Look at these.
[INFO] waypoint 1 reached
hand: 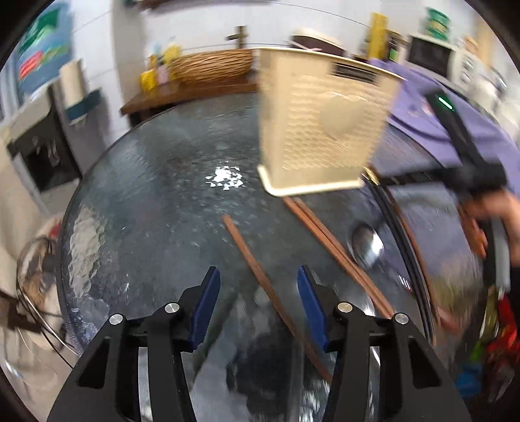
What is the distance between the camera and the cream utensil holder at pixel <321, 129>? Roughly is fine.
16 centimeters or so.

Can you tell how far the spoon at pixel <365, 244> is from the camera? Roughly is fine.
Approximately 18 centimeters.

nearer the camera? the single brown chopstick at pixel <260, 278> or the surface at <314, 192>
The single brown chopstick at pixel <260, 278> is closer.

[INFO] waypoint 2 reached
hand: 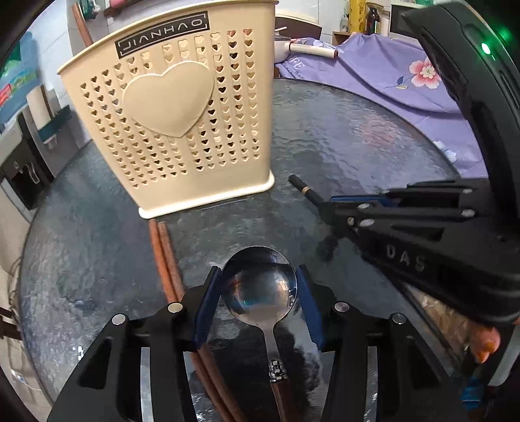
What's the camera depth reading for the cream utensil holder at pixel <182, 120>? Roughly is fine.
The cream utensil holder at pixel <182, 120> sits about 11 centimeters away.

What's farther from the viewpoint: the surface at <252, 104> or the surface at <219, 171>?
That would be the surface at <219, 171>.

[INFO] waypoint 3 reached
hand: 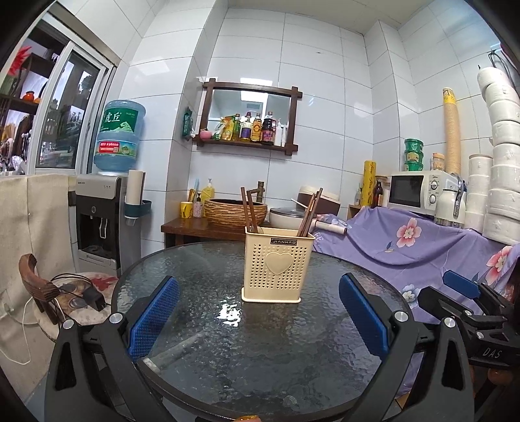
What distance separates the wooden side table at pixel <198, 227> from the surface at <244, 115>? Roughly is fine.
Around 91 centimeters, point to point.

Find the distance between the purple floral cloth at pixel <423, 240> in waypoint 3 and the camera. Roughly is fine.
70 centimeters from the camera.

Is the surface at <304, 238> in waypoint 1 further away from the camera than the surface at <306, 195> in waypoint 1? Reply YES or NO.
NO

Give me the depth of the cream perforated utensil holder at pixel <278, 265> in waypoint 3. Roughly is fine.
That's 40 centimeters.

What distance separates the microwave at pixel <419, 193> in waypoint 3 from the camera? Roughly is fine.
It's about 86 centimeters away.

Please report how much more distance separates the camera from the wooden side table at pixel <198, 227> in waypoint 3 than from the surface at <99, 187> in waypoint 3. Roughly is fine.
The wooden side table at pixel <198, 227> in waypoint 3 sits 36 centimeters further back.

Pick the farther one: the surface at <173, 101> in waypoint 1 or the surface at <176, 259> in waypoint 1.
The more distant is the surface at <173, 101> in waypoint 1.

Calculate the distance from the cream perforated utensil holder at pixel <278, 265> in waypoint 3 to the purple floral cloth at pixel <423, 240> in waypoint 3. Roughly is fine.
Estimated: 78 centimeters.

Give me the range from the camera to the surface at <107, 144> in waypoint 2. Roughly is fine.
10 centimeters from the camera.

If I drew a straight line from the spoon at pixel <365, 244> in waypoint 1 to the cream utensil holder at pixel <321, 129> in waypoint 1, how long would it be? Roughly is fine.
Around 12 centimeters.

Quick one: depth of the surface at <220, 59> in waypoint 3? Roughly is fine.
It's 129 centimeters away.

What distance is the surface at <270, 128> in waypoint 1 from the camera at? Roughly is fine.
17 centimeters or so.

